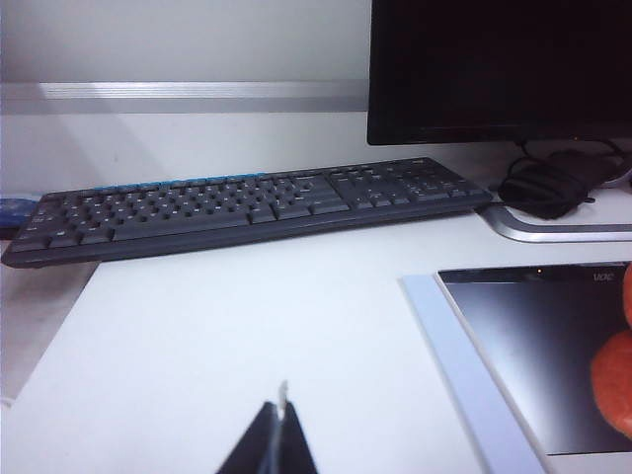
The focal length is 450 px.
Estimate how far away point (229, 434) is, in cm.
22.7
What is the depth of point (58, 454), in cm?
21.6
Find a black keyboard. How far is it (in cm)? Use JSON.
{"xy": [248, 202], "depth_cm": 42.6}
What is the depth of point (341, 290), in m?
0.341
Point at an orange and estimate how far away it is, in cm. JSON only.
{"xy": [617, 379], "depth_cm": 25.8}
